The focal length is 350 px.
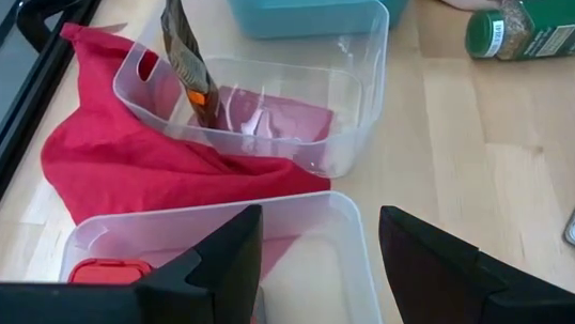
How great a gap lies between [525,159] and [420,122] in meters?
0.09

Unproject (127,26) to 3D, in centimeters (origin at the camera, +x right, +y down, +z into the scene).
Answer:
(-19.0, -16.1, 40.3)

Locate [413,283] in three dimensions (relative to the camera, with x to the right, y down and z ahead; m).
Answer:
(0.030, 0.029, 0.082)

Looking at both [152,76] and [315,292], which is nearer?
[315,292]

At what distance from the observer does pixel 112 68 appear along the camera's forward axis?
1.002 ft

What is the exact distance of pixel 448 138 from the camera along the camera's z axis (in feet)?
1.03

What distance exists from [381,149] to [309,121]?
71 mm

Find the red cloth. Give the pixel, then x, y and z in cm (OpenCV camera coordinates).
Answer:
(95,148), at (-15.8, -1.1, 27.9)

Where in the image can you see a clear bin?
(345, 126)

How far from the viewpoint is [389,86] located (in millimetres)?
347

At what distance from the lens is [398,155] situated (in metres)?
0.31

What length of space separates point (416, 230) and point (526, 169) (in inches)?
10.76

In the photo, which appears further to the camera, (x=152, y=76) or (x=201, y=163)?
(x=152, y=76)

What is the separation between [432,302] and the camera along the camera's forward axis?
7.4 cm

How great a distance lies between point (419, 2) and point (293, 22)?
162 millimetres

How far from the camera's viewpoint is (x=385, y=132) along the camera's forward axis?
322 millimetres

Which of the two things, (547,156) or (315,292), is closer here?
(315,292)

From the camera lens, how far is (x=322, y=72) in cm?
35.8

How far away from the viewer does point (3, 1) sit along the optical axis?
71.02 inches

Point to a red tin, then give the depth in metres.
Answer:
[110,273], 0.187 metres
